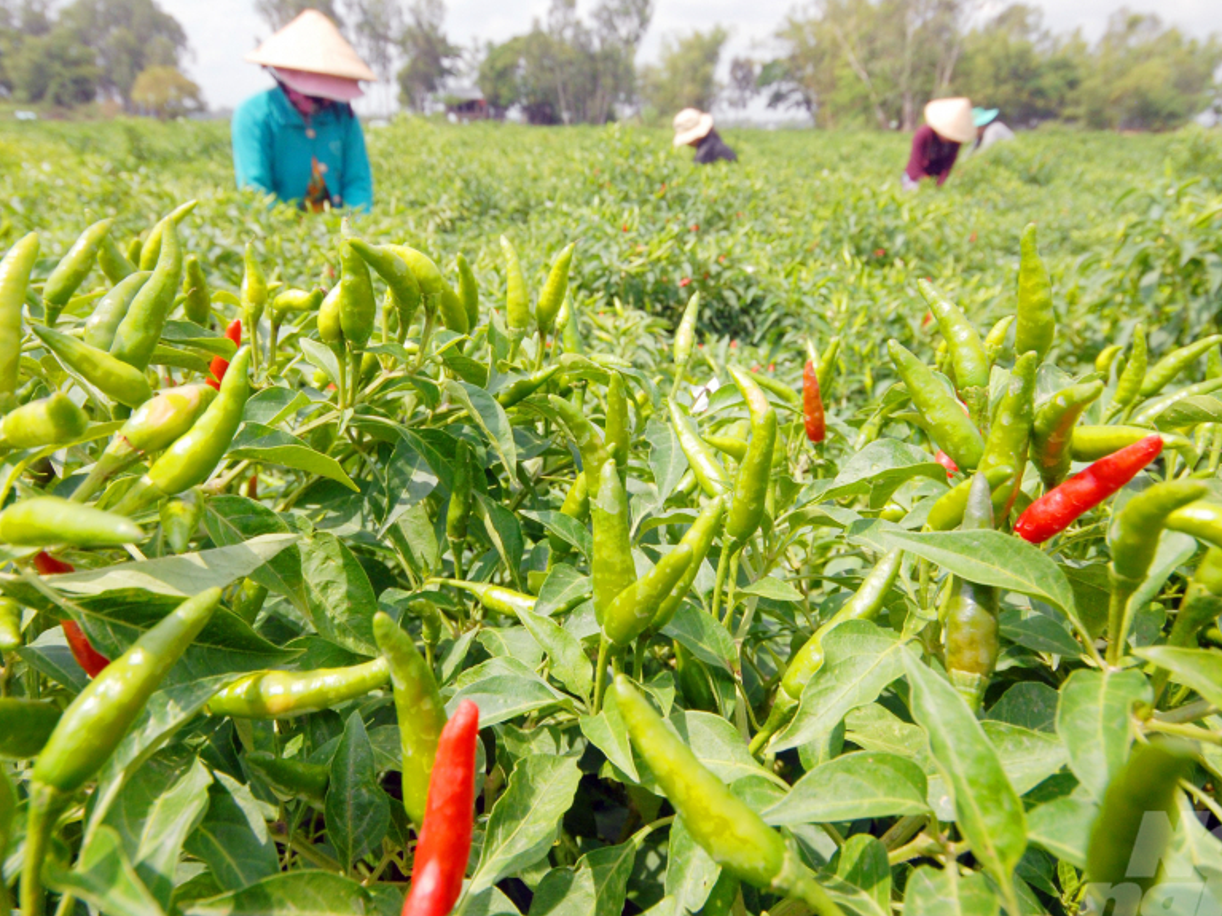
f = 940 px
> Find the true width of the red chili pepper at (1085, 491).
Close to 1 centimeter.
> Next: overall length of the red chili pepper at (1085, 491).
5 centimeters or so.
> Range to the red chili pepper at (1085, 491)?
The camera is 30 centimeters from the red chili pepper at (1085, 491).
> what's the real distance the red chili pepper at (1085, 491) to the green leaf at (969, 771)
Just about 10 centimeters.
